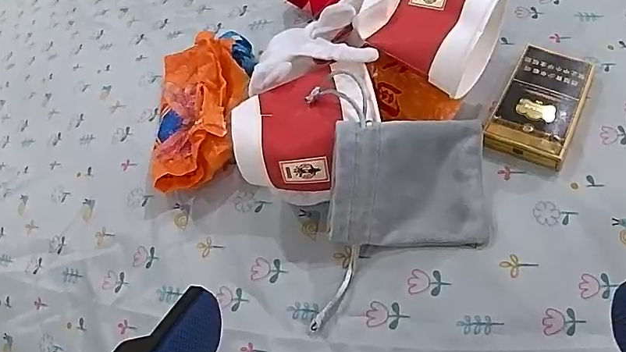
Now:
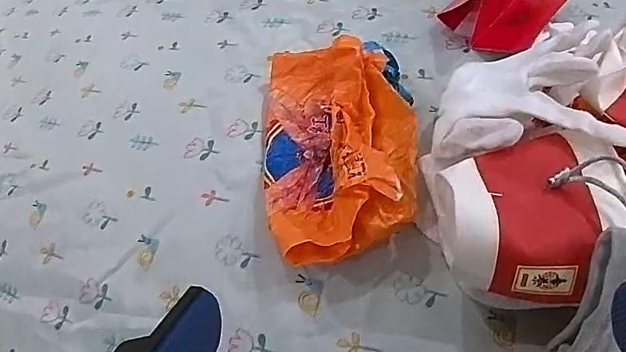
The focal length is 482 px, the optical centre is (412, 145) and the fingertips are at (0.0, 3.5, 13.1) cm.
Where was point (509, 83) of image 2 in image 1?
[301, 36]
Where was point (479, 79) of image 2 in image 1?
[285, 39]
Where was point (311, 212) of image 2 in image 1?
[183, 159]
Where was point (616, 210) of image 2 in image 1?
[351, 110]
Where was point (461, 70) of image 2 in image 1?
[277, 36]
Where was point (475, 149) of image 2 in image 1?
[261, 88]
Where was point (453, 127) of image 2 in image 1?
[254, 78]
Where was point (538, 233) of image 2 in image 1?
[295, 137]
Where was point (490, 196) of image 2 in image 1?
[261, 117]
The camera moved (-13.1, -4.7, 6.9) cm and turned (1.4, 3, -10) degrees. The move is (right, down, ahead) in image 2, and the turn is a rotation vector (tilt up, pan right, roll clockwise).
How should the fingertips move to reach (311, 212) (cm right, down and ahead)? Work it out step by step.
In image 1: (183, 159)
Lens distortion: too large to triangulate
Depth by eye ≈ 23.7 cm
Right of the camera ≈ -5.1 cm
Down from the camera ≈ 3.4 cm
Offset = (right, down, depth) − fingertips = (-5.1, 3.4, 23.7) − (0.0, 3.5, 13.1) = (-5.1, -0.1, 10.6) cm
Would closing now pinch that exact spot? no
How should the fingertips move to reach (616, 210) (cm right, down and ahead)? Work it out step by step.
In image 1: (351, 110)
Lens distortion: noticeable, but triangulation still works here
Corrected for the turn = (351, 110) rotated by (-1.4, -3, 10) degrees = (331, 109)
Shift in x = 331 − 616 = -285 px
Pixels from centre = 331 − 412 = -81 px
Depth = (focal length × move right − pixels from centre × move ahead) / shift = (482 × (-13.1) − (-81) × 6.9) / (-285) = (-6314.2 − (-558.9)) / (-285) = -5755.3 / (-285) = 20.2 cm
Right of the camera ≈ 9.2 cm
Down from the camera ≈ 2.9 cm
Offset = (right, down, depth) − fingertips = (9.2, 2.9, 20.2) − (0.0, 3.5, 13.1) = (9.2, -0.6, 7.1) cm
Would closing now pinch that exact spot? no
